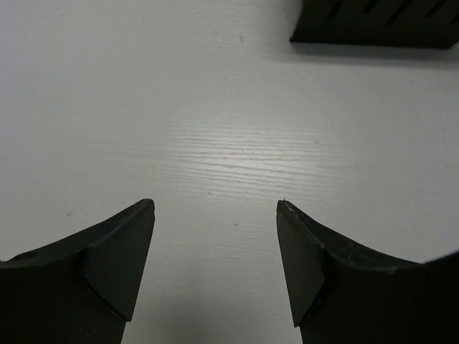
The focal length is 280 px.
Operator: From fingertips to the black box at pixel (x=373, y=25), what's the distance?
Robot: 27.4 centimetres.
